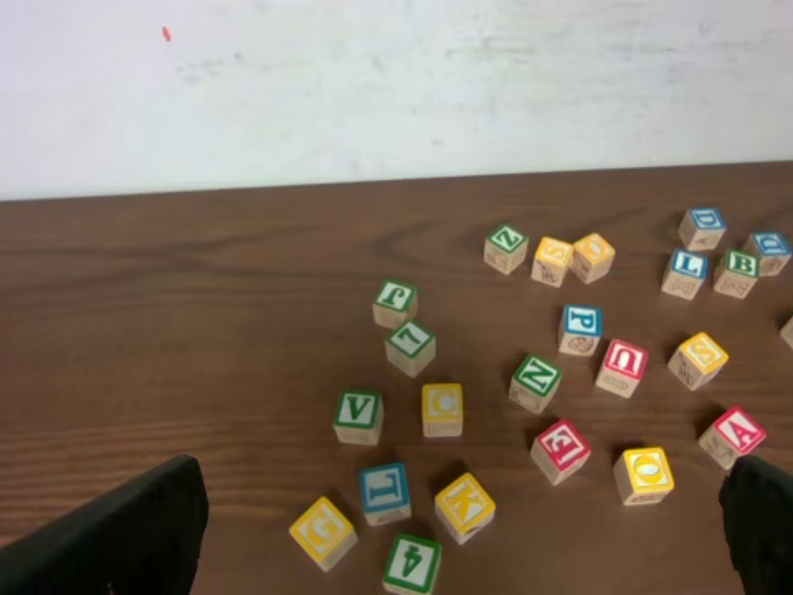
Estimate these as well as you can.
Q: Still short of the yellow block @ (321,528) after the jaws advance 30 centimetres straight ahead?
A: no
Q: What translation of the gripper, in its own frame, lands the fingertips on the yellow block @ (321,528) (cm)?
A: 8.9 centimetres to the left / 21.1 centimetres down / 17.2 centimetres forward
